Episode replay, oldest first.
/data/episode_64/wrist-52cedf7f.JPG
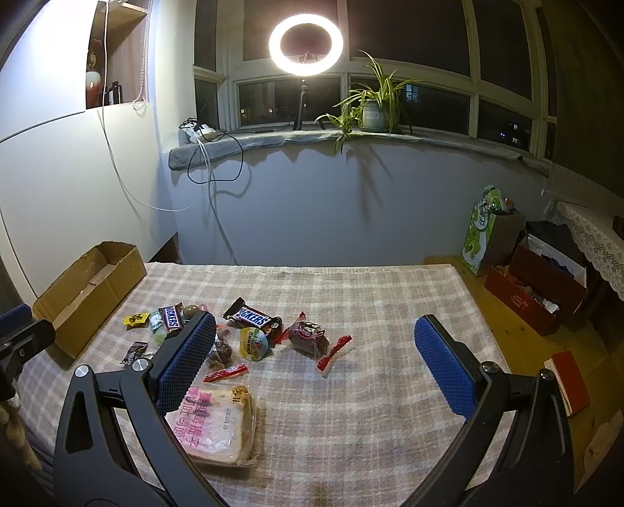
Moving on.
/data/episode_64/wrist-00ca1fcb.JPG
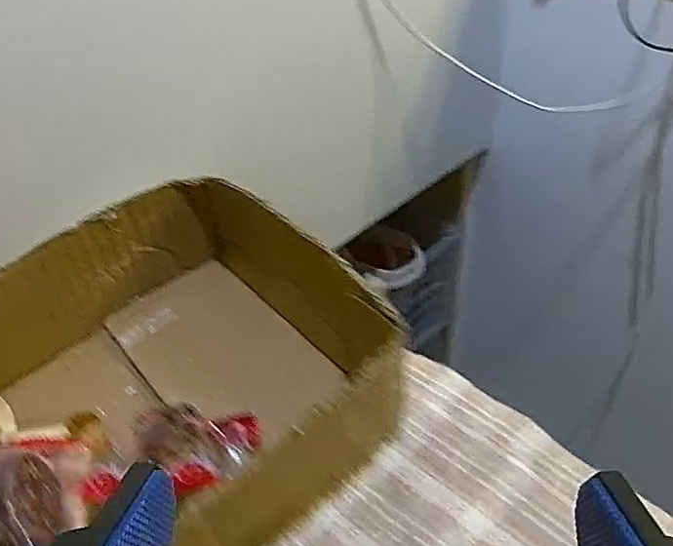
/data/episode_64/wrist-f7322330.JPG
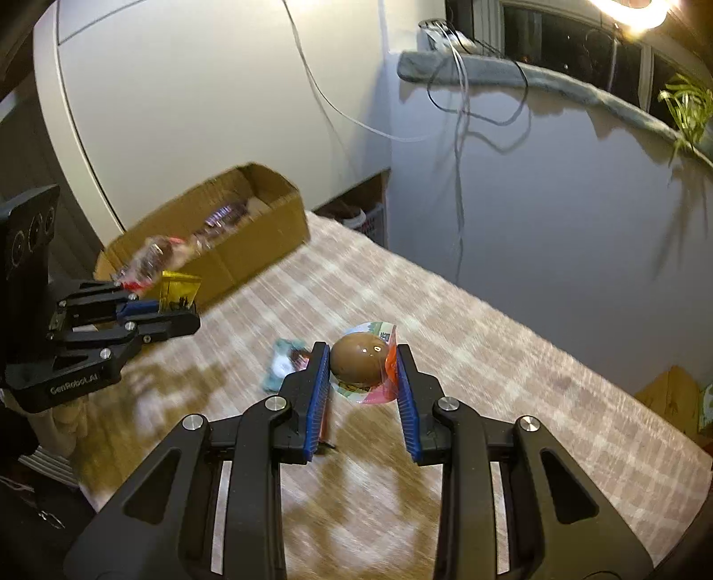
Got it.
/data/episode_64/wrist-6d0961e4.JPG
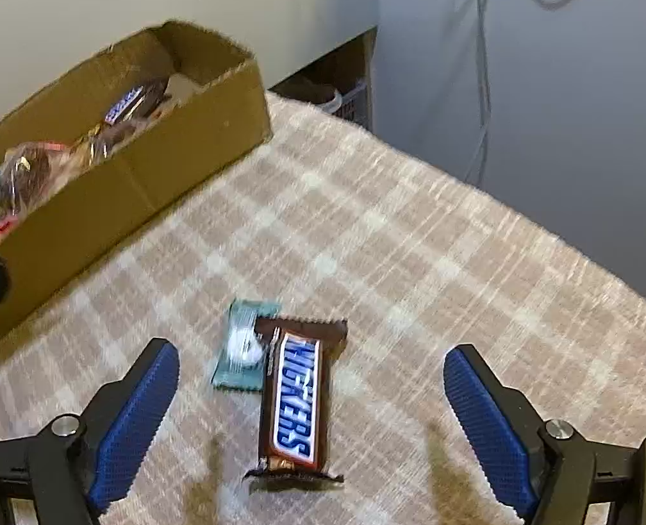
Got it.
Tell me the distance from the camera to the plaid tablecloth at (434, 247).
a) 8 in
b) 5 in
a)
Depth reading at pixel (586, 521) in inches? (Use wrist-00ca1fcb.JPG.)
4 in
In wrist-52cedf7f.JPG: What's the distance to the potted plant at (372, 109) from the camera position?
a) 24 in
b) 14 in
a)
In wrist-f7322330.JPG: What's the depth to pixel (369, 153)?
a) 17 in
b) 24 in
b)
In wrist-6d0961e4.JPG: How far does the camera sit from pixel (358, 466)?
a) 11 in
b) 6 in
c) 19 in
b)
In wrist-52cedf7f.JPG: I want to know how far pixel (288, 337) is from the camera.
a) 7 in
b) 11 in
b)
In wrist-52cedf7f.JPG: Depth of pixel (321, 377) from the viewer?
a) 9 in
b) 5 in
a)
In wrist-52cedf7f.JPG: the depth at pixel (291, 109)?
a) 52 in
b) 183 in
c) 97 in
a)
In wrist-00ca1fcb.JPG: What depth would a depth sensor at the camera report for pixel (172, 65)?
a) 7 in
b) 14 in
b)
